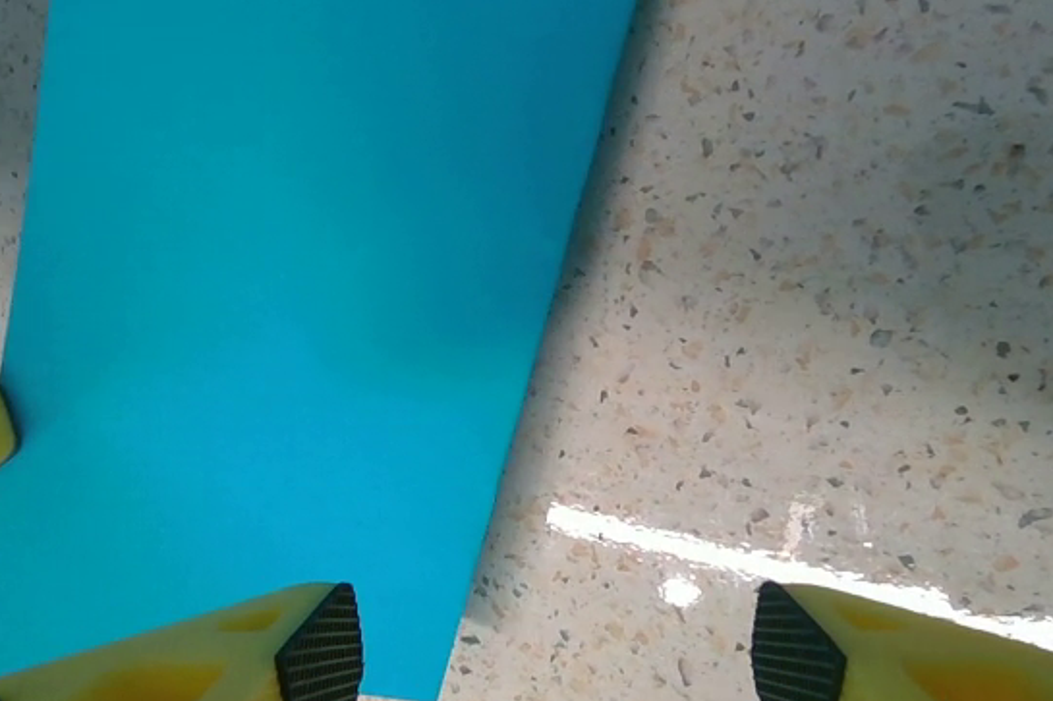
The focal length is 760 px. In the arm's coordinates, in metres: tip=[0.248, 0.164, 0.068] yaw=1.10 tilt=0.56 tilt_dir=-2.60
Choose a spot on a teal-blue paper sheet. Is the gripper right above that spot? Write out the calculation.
Teal-blue paper sheet: at (325, 82)
Spot straight below the gripper: (706, 469)
Gap right in the image ≈ -0.057 m
Gap up in the image ≈ 0.072 m
Image right, in the arm's axes = (cos(yaw), sin(yaw)) = (cos(1.10), sin(1.10)) = (0.454, 0.891)
Image up, in the arm's axes = (-sin(yaw), cos(yaw)) = (-0.891, 0.454)
Move = gap right × image right + gap up × image up = -0.057 × (0.454, 0.891) + 0.072 × (-0.891, 0.454) = (-0.090, -0.018) m
New position = tip + move = (0.248, 0.164) + (-0.090, -0.018) = (0.158, 0.146) m
Distance to move = √((-0.090)² + (-0.018)²) = 0.092 m
Lined up (within 0.02 m)? 0.092 ≥ 0.02, so no
